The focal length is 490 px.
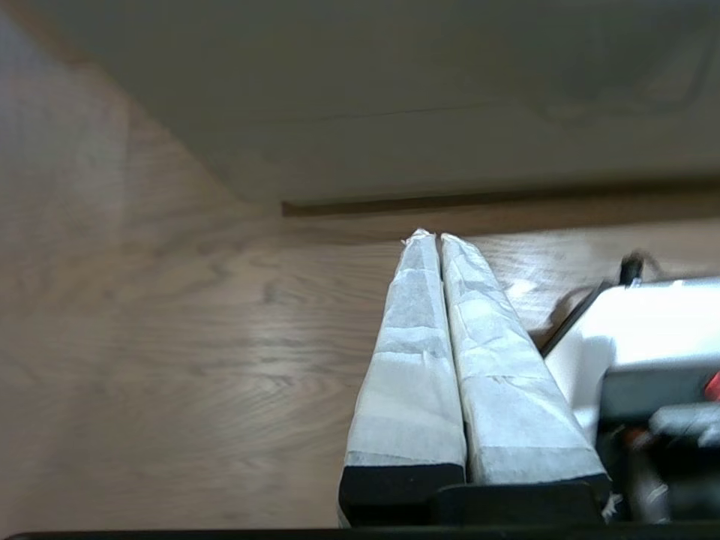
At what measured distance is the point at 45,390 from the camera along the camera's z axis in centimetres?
93.0

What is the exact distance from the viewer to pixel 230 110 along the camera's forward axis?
527 mm

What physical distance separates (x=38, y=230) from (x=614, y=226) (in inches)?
43.12

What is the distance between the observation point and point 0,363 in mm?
955

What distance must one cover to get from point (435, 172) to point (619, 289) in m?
0.31

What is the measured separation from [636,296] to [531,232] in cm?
30.5

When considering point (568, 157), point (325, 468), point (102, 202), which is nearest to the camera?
point (568, 157)

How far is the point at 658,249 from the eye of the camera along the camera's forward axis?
826 millimetres

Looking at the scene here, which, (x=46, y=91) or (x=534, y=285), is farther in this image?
(x=46, y=91)

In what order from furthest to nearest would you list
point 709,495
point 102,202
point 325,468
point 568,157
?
point 102,202, point 325,468, point 568,157, point 709,495

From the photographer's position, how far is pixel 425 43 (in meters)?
0.44

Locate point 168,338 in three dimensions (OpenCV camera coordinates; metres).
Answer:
(-0.345, 0.126, 0.913)

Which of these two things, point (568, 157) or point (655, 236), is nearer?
point (568, 157)

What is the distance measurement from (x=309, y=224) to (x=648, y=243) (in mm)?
615

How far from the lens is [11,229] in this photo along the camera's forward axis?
3.303 ft

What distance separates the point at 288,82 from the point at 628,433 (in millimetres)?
549

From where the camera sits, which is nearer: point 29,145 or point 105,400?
point 105,400

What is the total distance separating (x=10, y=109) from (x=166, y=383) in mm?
678

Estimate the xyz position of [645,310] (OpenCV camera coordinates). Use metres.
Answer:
(0.352, 0.050, 0.571)

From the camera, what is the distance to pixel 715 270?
798 millimetres

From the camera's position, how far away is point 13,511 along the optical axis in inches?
35.22

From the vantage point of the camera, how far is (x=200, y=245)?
37.22 inches

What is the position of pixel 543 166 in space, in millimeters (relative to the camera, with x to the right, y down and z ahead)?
(277, -154, 714)
